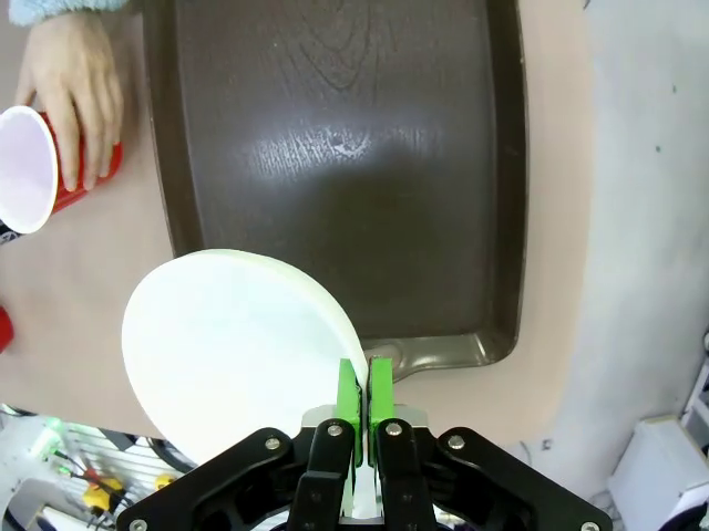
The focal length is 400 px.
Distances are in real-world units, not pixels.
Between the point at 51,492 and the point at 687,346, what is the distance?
2470 millimetres

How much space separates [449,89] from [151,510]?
12.02 inches

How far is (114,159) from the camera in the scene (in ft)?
0.98

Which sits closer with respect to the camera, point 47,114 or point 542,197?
point 47,114

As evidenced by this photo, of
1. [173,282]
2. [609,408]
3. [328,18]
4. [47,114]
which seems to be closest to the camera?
[173,282]

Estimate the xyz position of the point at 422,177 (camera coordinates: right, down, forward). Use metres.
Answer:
(0.048, -0.076, 0.305)

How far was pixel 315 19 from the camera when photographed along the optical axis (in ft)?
0.86

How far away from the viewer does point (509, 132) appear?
27.8 centimetres

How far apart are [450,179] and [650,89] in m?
1.27

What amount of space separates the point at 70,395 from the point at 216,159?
401mm

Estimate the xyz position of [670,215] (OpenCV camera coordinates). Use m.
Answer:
(1.140, -0.219, 1.155)

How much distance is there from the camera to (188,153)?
1.001ft

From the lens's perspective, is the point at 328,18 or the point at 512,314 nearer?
the point at 328,18

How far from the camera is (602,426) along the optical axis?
5.027ft

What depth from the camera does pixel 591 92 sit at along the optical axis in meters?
0.27

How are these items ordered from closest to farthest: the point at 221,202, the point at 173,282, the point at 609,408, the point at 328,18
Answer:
1. the point at 173,282
2. the point at 328,18
3. the point at 221,202
4. the point at 609,408

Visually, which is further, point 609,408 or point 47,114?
point 609,408

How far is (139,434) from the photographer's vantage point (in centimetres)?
44.3

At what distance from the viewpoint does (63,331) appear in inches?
15.35

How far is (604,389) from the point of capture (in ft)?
4.76

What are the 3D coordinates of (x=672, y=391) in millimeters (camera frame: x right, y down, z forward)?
(1492, 556, 1448)

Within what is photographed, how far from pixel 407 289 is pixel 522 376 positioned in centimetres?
15.4

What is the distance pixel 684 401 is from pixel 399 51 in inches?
84.58
